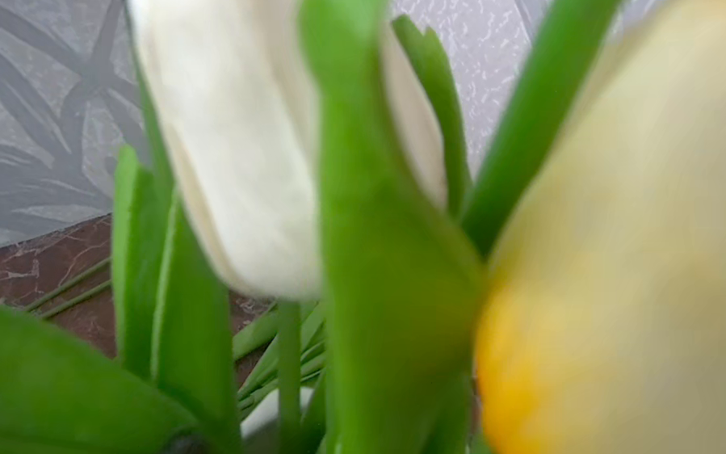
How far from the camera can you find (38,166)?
64.9cm

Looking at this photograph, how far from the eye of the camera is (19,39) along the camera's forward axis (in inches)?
22.81

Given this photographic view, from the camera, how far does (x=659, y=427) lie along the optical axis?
0.055 m

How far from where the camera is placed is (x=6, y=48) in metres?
0.578

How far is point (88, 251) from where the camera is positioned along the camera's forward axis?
0.577 m

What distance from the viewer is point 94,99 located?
2.110 ft

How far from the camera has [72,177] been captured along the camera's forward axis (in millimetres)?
675

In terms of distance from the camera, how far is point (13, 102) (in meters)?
0.605

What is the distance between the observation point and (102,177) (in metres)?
0.691
